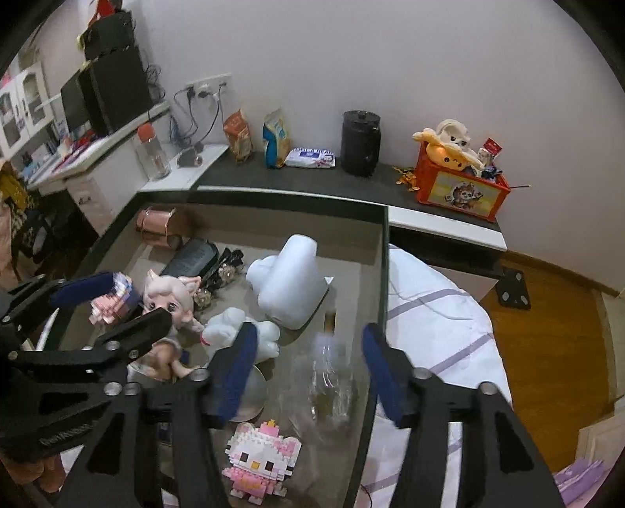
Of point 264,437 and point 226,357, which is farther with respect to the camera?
point 264,437

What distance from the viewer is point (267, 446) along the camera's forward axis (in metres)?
0.105

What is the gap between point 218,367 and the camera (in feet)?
0.256

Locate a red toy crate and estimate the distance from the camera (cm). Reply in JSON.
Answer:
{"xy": [459, 191], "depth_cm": 69.1}

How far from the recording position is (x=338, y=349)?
17.0cm

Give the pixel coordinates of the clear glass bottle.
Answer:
(329, 372)

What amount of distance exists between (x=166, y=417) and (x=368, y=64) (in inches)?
37.93

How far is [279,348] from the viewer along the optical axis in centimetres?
17.2

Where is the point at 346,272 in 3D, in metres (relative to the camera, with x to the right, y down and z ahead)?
(0.031, 0.016, 0.216)

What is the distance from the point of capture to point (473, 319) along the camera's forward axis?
18.2 centimetres

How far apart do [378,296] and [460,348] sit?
0.301 ft

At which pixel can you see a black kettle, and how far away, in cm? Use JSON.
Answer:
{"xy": [360, 144], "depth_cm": 75.8}

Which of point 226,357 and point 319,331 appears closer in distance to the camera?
point 226,357

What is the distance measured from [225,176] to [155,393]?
37.33 inches

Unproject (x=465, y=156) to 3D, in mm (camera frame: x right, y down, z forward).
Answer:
(451, -293, 570)

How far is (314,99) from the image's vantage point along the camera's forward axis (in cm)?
79.7

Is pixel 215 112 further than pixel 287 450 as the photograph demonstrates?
Yes

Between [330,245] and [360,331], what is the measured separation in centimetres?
8.5

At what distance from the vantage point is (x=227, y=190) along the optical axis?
0.213 metres

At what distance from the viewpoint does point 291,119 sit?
87.7 cm

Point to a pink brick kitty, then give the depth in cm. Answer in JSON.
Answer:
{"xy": [262, 466], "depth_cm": 9.6}
